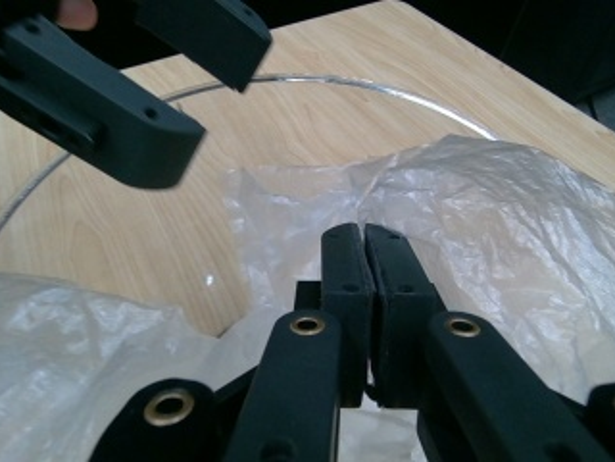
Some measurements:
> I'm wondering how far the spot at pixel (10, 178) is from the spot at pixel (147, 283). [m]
0.171 meters or so.
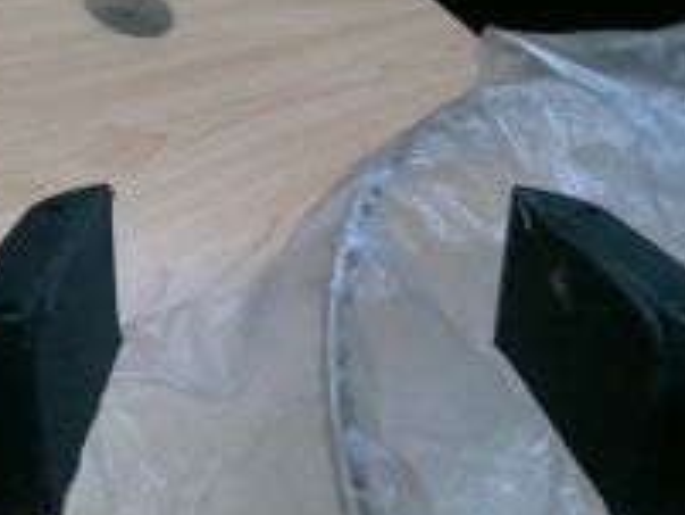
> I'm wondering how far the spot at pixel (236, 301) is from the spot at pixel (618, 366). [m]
0.225 meters or so.
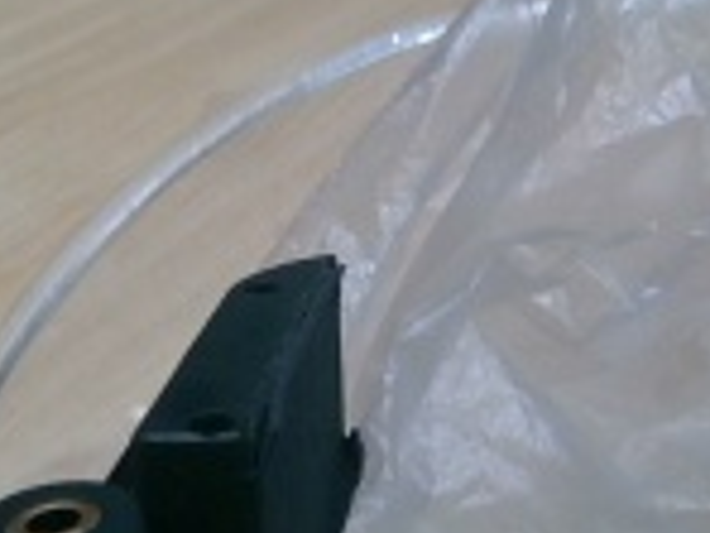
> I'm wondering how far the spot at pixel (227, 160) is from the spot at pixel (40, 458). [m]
0.108 meters or so.
